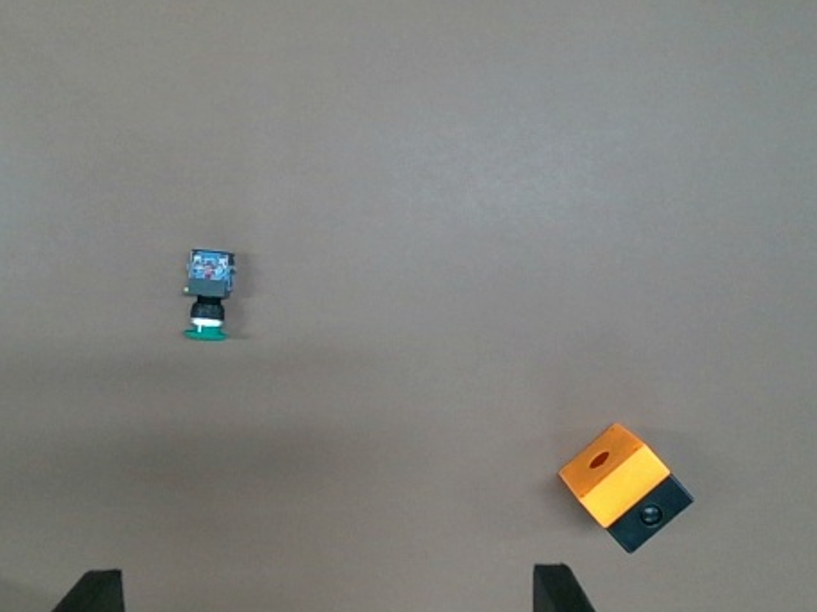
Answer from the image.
Quick one: is the orange block at <616, 471> under 100 mm wide?
Yep
What's the camera depth reading for the orange block at <616, 471>? (Unit: millimeters) Number only.
569
